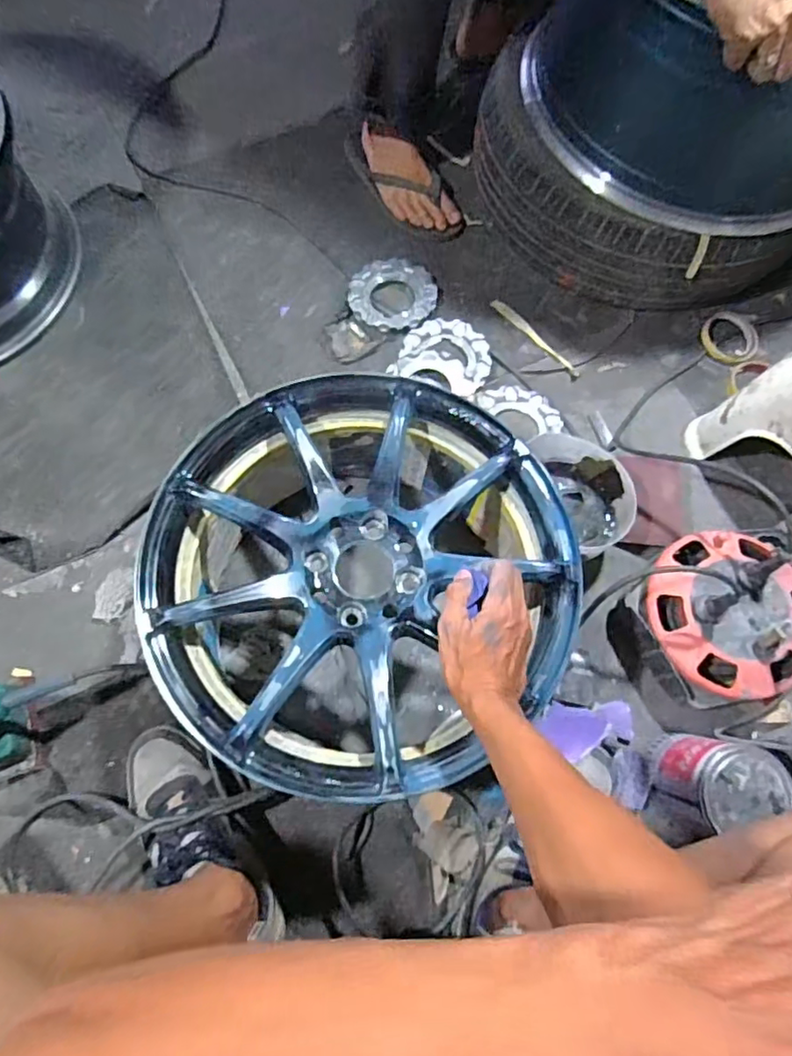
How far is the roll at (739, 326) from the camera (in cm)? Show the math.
Opposite edges: (699, 339), (759, 339)
Physical span ≈ 9.3 cm
Apparent span = 759 - 699 = 60 px
Focal length ≈ 600 px
Distance from the camera = focal length * physical span / apparent span = 600 * 9.3 / 60 = 93.0 cm
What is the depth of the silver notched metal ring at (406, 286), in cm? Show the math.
Opposite edges: (346, 295), (438, 295)
Physical span ≈ 14.6 cm
Apparent span = 438 - 346 = 92 px
Distance from the camera = focal length * physical span / apparent span = 600 * 14.6 / 92 = 95.2 cm
